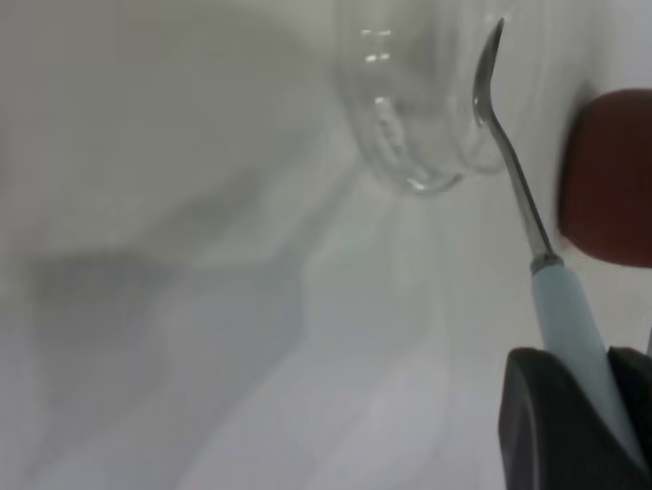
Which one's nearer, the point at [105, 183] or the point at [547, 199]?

That would be the point at [105, 183].

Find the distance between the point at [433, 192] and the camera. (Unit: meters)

0.211 m from the camera.

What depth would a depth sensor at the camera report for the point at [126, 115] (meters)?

Depth: 0.110 m.

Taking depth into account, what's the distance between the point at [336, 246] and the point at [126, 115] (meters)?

Around 0.073 m.

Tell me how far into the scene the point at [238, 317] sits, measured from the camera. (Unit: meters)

Depth: 0.141 m.

